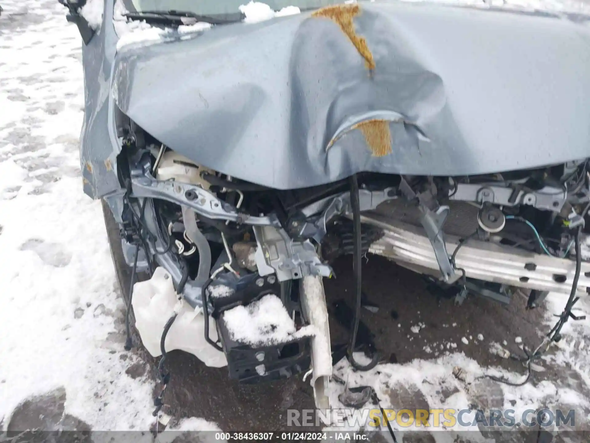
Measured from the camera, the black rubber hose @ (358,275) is 1.6 m away.
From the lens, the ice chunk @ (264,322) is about 1.6 m away.
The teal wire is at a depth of 1.7 m.
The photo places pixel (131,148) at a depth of 1.7 m.
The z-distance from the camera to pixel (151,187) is 1.6 m.
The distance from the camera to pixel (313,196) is 1.6 m.
